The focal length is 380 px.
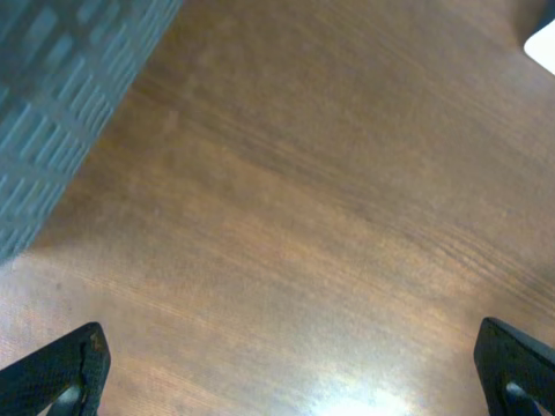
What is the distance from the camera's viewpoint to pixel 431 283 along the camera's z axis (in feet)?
1.375

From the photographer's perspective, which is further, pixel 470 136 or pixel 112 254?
pixel 470 136

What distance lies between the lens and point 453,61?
0.437m

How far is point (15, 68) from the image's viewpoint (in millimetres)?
153

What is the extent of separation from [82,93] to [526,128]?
48.5 cm

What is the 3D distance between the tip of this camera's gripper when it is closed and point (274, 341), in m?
0.306

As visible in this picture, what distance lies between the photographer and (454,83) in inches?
17.19

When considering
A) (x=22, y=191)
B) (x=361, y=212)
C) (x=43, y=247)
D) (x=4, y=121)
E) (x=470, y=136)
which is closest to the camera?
(x=4, y=121)

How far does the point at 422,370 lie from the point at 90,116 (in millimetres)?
411

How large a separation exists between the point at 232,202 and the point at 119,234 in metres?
0.110

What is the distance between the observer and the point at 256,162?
38.7 centimetres

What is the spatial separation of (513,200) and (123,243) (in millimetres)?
446

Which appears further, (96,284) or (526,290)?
(526,290)

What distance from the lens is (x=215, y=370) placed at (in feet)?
1.219

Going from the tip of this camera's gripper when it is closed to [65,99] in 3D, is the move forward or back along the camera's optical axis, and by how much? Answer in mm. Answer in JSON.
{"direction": "forward", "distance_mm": 118}

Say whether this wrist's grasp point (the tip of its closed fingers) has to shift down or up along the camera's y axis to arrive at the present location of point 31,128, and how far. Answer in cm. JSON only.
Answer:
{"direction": "up", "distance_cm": 7.4}

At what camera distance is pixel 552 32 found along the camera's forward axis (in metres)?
0.414

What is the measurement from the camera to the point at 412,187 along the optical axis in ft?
1.376

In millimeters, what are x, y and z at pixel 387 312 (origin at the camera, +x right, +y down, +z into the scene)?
(122, 115, 408)

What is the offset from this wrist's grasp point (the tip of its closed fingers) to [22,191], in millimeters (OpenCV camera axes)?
(-156, -44, 135)

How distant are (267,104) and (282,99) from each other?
0.017 meters

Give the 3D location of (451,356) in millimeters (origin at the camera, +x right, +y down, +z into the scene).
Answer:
(200, 171, 420)

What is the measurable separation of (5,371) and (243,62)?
1.202 feet

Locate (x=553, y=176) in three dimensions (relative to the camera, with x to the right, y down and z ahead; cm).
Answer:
(35.1, -4.1, 45.8)

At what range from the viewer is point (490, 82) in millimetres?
446

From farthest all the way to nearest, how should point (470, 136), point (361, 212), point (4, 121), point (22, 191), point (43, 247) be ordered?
point (470, 136) > point (361, 212) > point (43, 247) > point (22, 191) > point (4, 121)
